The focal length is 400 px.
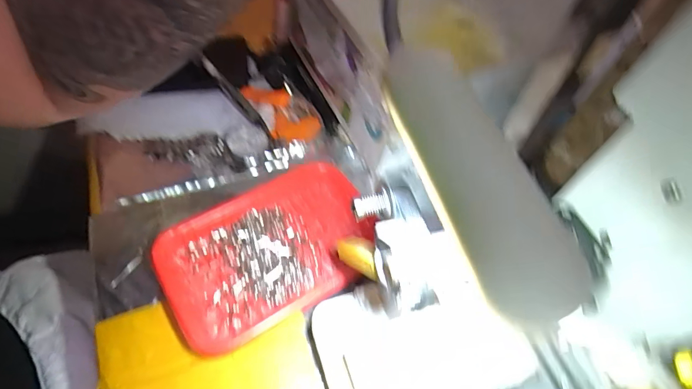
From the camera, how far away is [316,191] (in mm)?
365

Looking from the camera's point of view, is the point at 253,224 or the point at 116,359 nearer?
the point at 116,359

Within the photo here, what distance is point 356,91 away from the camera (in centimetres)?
34.0

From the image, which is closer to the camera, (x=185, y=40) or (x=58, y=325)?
(x=185, y=40)

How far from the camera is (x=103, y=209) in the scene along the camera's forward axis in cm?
34.6

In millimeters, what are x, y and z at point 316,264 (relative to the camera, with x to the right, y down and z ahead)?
(-24, 57, 327)

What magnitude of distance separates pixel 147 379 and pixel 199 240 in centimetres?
10.3

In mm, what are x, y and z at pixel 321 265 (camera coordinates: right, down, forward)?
(-20, 58, 326)

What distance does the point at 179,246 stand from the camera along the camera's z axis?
1.026 feet

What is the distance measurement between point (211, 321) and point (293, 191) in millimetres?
127

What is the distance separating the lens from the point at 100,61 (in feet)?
0.944

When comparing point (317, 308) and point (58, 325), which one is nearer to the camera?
point (317, 308)

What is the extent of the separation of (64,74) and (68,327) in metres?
0.208

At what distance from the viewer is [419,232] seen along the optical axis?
0.683ft

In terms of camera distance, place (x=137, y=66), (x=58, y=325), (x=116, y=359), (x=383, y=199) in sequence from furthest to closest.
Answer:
1. (x=58, y=325)
2. (x=137, y=66)
3. (x=116, y=359)
4. (x=383, y=199)

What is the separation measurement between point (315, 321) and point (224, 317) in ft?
0.218

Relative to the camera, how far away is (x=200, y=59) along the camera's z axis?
0.440 m

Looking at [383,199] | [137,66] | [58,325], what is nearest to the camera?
[383,199]

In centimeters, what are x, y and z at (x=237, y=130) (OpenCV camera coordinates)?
(-10.7, -6.4, 39.6)

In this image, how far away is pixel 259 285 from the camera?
30.8 cm

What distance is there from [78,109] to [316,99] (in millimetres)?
219

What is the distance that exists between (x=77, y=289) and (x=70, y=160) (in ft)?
0.980

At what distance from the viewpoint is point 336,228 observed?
35.0 centimetres
